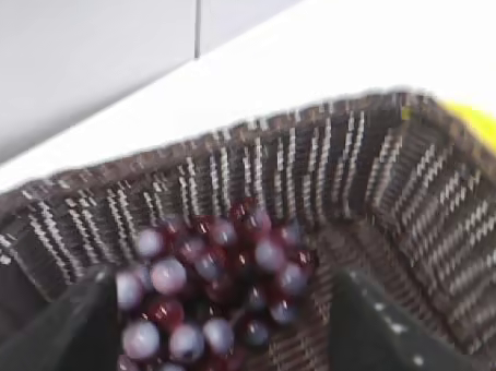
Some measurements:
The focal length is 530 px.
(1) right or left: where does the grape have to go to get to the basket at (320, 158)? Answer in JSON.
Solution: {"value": "right"}
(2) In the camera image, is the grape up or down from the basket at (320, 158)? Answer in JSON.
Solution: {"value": "down"}
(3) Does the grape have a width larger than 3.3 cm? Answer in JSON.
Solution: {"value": false}
